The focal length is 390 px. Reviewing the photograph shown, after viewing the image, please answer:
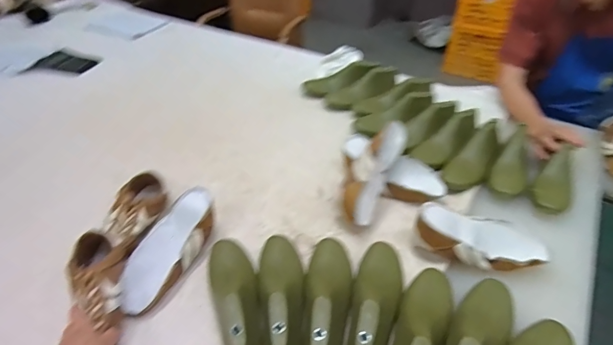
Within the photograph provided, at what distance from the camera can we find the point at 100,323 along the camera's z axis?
592 mm

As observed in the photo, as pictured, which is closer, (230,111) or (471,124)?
(471,124)

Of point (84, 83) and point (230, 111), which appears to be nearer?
point (230, 111)

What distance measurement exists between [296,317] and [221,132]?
64.2 cm

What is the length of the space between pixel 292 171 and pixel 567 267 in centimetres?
59.7

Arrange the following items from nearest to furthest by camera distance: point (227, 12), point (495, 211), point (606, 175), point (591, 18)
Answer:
point (495, 211), point (606, 175), point (591, 18), point (227, 12)

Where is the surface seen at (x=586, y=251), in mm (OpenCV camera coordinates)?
(532, 151, 746)

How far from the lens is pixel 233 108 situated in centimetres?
123.4

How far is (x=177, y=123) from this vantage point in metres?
1.090

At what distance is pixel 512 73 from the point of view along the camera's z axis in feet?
3.703

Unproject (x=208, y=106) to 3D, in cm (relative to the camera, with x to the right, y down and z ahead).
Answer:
(-30.3, -20.2, 120.6)

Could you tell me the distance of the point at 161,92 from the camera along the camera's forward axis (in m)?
1.173

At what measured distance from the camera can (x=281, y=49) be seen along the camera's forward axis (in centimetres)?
148.2

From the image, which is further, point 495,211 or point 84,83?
point 84,83

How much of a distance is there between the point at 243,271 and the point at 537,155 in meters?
0.747

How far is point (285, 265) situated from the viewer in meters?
0.670

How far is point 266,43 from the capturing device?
1.514 metres

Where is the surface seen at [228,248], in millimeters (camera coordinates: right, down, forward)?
(-145, 141, 730)

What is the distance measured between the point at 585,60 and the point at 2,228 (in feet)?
5.173

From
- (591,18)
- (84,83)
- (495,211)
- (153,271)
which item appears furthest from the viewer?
(84,83)

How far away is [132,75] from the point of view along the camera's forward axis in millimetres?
1441

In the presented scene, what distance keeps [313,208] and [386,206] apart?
0.158 m

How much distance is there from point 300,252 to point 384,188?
0.767ft
